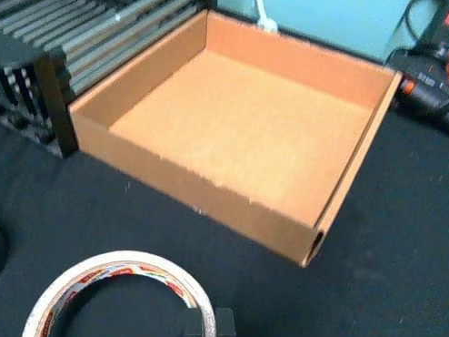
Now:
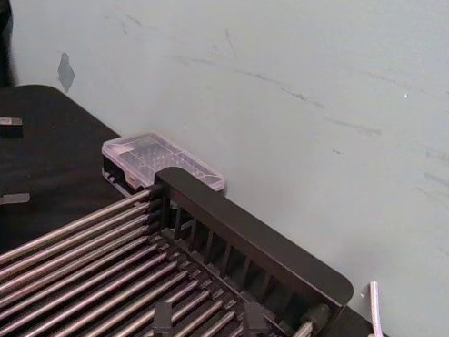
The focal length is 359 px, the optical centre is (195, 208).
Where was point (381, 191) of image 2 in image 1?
out of view
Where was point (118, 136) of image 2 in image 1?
out of view
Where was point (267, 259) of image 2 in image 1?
out of view
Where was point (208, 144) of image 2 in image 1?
out of view
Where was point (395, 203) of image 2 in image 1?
out of view
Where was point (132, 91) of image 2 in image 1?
out of view
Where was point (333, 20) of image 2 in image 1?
out of view
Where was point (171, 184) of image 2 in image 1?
out of view
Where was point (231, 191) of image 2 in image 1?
out of view
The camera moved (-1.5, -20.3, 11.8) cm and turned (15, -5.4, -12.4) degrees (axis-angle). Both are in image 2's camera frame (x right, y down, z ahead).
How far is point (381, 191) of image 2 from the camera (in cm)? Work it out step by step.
Same point in image 1: out of view, so can't triangulate
Estimated depth ≈ 31.7 cm
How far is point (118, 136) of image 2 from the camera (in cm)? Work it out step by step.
Same point in image 1: out of view, so can't triangulate
Estimated depth ≈ 61.5 cm
